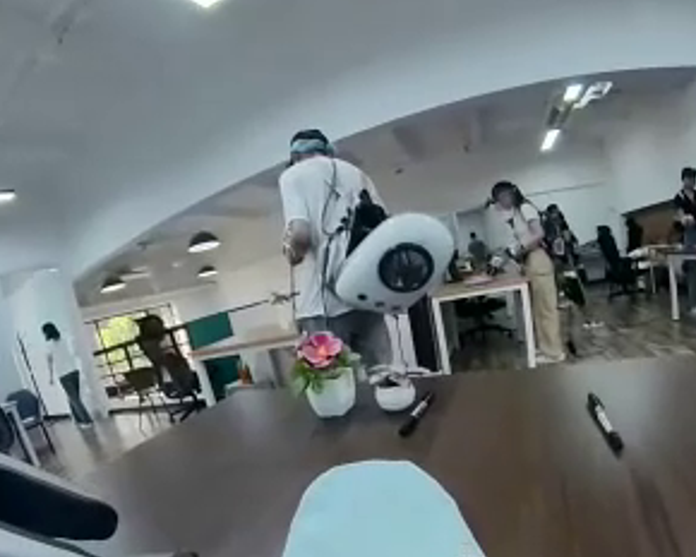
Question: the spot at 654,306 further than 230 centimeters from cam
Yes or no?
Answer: yes

